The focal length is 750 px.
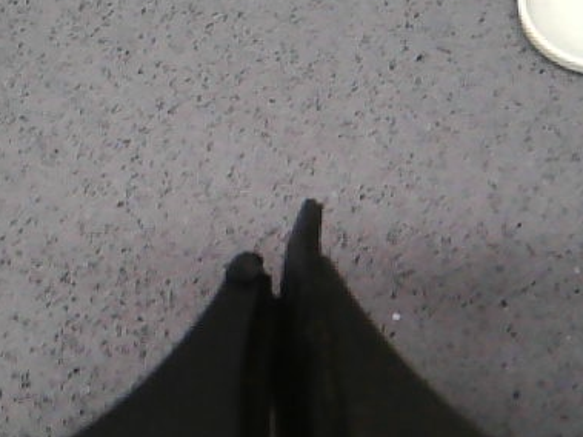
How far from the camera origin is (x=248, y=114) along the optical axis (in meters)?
0.334

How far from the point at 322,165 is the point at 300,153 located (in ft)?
0.037

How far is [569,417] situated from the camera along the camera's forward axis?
0.900ft

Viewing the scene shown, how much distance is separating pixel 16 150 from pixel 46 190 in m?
0.027

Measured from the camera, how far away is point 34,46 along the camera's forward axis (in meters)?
0.362

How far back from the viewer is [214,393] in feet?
0.265

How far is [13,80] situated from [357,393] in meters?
0.319

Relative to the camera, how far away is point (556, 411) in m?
0.275

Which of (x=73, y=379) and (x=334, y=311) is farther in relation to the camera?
(x=73, y=379)

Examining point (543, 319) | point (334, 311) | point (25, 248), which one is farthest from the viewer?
point (25, 248)

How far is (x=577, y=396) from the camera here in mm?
276

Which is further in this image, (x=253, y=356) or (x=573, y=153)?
(x=573, y=153)

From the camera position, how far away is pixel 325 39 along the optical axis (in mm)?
341

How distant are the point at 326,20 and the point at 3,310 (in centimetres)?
18.9

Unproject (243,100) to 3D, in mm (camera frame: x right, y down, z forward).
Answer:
(-22, -53, 336)

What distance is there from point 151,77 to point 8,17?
8.6 cm

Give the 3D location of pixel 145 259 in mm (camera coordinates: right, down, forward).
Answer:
(-61, 17, 317)

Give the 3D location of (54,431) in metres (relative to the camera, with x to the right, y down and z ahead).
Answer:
(-0.090, 0.080, 0.299)

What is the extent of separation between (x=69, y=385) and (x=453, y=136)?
0.603 feet

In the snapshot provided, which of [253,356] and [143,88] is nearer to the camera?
[253,356]

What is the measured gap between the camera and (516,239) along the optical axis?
29.7 centimetres

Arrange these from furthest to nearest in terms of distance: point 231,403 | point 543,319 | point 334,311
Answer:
1. point 543,319
2. point 334,311
3. point 231,403

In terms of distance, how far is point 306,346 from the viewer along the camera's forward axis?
0.099 meters
